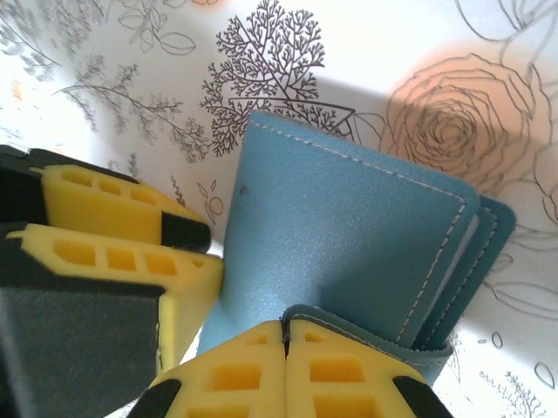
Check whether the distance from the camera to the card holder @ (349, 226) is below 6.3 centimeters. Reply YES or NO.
NO
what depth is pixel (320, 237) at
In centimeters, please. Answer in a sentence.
From where the picture was taken, pixel (320, 237) is about 9.3 centimeters away.
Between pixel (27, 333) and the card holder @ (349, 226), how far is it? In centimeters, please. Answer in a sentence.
Going straight from the card holder @ (349, 226) to pixel (27, 333) covers 7.8 centimeters.
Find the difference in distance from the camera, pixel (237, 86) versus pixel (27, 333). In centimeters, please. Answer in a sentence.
From the camera, pixel (237, 86) is more distant than pixel (27, 333) by 5.2 centimeters.
